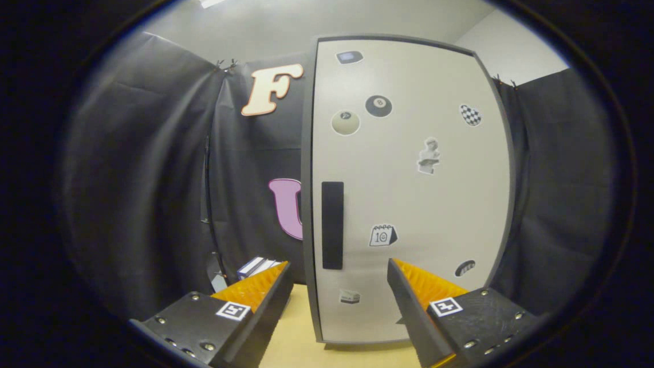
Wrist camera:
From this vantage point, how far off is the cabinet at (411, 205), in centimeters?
roughly 25.3 centimetres

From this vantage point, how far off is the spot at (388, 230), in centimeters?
roughly 25.9 centimetres

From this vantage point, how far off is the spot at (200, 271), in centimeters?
roughly 67.2 centimetres

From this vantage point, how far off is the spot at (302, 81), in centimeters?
roughly 75.4 centimetres

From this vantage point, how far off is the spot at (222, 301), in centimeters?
roughly 7.1 centimetres

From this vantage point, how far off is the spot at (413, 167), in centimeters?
roughly 25.2 centimetres

